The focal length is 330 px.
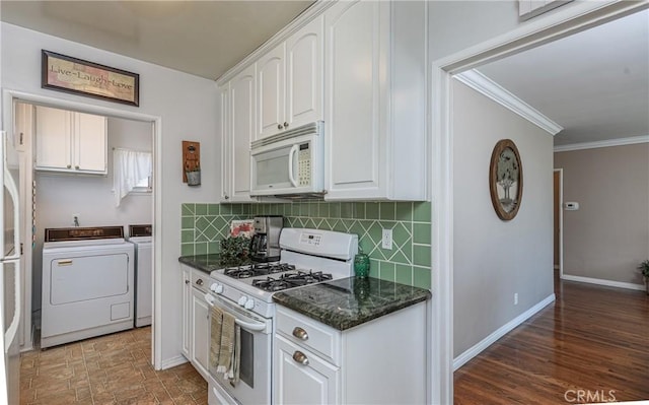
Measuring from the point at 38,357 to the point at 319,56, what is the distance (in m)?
3.45

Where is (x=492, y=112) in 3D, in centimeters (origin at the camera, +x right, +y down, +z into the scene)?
(157, -85, 308)

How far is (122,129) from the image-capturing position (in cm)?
397

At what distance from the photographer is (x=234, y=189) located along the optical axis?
2.67m

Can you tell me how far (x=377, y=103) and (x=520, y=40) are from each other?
62 centimetres

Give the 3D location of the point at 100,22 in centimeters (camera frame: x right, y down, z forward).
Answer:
(-138, -111, 203)

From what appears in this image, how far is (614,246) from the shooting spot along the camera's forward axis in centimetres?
523

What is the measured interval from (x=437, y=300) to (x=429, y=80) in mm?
1126

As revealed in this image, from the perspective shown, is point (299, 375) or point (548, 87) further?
point (548, 87)

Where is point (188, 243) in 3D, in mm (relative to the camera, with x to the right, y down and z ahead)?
(-1157, 344, 2791)

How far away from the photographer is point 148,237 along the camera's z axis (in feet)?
12.9

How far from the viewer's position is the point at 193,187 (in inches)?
111

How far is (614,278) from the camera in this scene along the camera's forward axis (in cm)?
523

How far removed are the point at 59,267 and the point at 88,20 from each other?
2276 mm

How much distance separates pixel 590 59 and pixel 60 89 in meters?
3.79

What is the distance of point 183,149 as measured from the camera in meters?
2.75

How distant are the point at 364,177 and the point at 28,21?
228 centimetres

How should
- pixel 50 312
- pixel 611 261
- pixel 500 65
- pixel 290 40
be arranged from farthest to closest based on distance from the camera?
pixel 611 261, pixel 50 312, pixel 500 65, pixel 290 40

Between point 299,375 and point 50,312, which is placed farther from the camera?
point 50,312

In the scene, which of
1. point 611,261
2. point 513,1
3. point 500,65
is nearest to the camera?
point 513,1

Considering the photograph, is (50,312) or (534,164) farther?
(534,164)

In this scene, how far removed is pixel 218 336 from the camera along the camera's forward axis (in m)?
1.93

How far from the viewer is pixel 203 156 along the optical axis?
288cm
